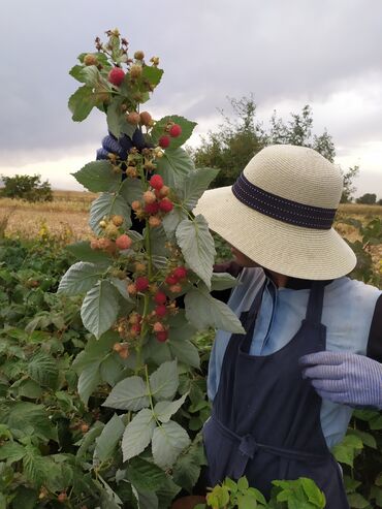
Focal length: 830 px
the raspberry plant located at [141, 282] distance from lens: 143 cm
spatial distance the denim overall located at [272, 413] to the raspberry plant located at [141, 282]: 51 cm
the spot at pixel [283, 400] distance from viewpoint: 175 cm
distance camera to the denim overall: 176 cm
